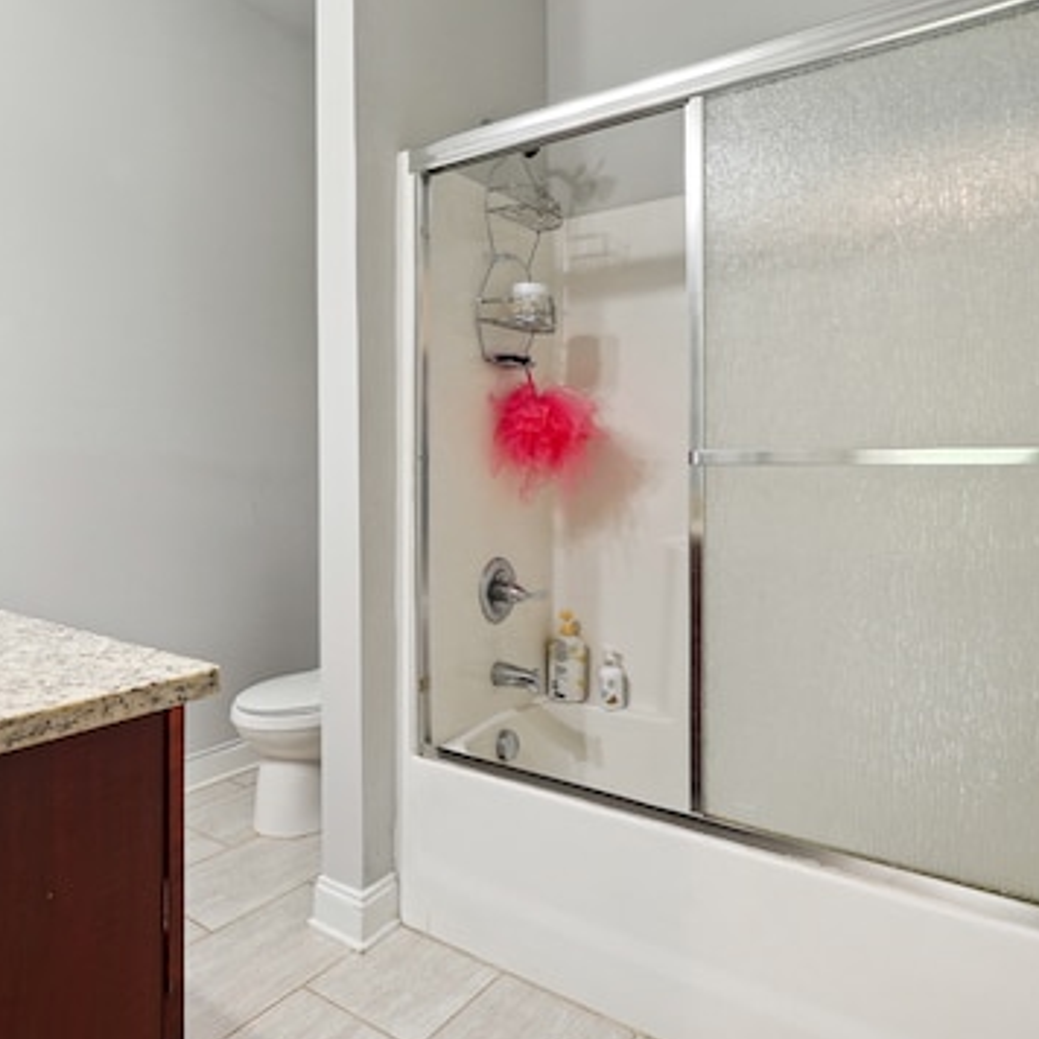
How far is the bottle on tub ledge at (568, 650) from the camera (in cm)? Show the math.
Opposite edges: (567, 609), (567, 703)
Real size ≈ 26.1 cm
Size in the image = 703 - 609 = 94 px
Focal length ≈ 830 px
Depth = focal length * real size / size in the image = 830 * 26.1 / 94 = 230.5 cm
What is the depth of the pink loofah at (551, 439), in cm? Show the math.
Opposite edges: (527, 371), (527, 492)
Real size ≈ 32.4 cm
Size in the image = 492 - 371 = 121 px
Depth = focal length * real size / size in the image = 830 * 32.4 / 121 = 222.2 cm
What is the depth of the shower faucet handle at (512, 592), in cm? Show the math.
Opposite edges: (492, 558), (532, 600)
Real size ≈ 15.4 cm
Size in the image = sqrt((532 - 492)^2 + (600 - 558)^2) = 58 px
Depth = focal length * real size / size in the image = 830 * 15.4 / 58 = 220.4 cm
